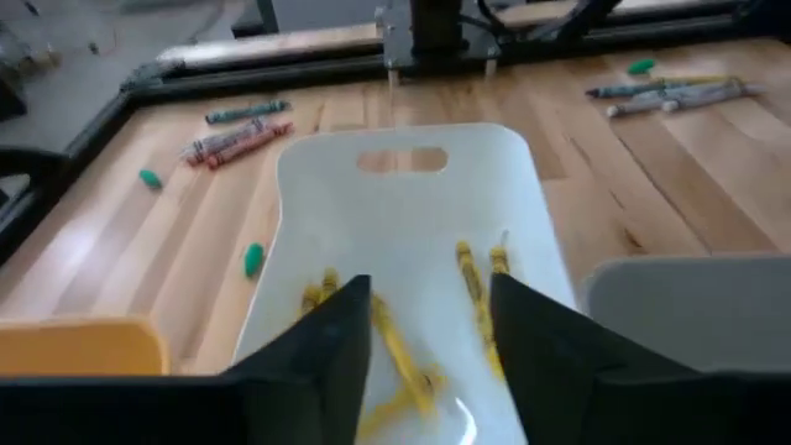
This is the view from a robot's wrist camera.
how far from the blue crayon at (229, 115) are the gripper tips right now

402 mm

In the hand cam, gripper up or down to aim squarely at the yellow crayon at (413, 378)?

Down

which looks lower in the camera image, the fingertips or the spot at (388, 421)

The spot at (388, 421)

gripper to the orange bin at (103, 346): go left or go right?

Left

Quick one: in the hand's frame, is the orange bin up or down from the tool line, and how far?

50 mm down

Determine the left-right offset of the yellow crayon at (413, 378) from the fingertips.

2 mm left

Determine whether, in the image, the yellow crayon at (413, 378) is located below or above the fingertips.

Below

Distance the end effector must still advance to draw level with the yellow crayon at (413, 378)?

73 mm

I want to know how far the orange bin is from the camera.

168 mm

